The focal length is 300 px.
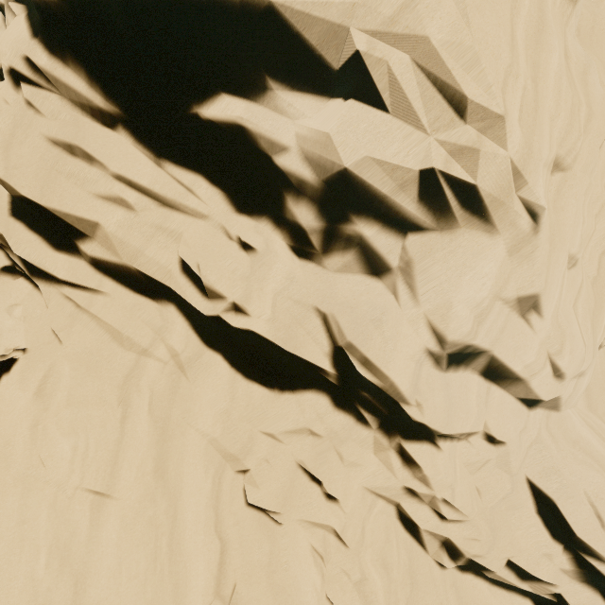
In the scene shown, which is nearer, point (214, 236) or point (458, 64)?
point (458, 64)

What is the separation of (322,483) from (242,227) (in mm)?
7174

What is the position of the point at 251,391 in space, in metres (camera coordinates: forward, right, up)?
(8.38, -1.40, -2.48)

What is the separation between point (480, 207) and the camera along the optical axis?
5242 millimetres

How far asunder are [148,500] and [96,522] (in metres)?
1.18

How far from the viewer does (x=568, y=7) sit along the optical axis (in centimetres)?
643

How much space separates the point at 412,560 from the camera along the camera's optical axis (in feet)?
28.5

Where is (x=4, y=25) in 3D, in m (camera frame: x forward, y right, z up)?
(8.79, -8.67, 8.06)

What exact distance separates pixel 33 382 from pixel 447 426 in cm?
1046

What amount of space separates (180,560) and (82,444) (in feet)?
13.0

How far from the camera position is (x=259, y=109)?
550cm

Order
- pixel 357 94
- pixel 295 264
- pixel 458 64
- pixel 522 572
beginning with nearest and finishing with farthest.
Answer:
1. pixel 458 64
2. pixel 357 94
3. pixel 295 264
4. pixel 522 572

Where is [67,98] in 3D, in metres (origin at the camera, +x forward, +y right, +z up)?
(6.51, -5.06, 4.39)

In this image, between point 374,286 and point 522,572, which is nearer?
point 374,286

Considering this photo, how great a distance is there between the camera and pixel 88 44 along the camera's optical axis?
228 inches

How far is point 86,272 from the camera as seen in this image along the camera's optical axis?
25.6ft

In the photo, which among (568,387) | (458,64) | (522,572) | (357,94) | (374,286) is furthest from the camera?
(522,572)

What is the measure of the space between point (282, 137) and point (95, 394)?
26.2 feet

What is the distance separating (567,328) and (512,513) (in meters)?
5.16

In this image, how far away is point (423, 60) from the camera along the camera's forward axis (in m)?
4.61

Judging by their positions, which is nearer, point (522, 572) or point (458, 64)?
point (458, 64)

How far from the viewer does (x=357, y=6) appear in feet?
15.4

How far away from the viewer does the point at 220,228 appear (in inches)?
276
